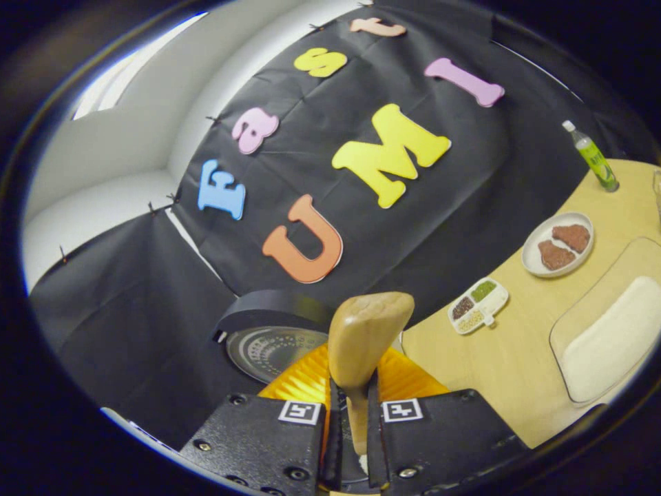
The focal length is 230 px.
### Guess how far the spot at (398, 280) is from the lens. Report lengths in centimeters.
Its depth is about 72.5 centimeters.

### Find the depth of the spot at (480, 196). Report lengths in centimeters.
The camera is 56.8 centimeters from the spot at (480, 196).

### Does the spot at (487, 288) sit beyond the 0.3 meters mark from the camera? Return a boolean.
True

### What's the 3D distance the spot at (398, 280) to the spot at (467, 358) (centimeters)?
Somewhere around 41.1 centimeters.

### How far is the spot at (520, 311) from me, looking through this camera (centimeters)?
It's about 31.3 centimeters away.

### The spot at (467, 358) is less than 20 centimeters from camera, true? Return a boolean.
False

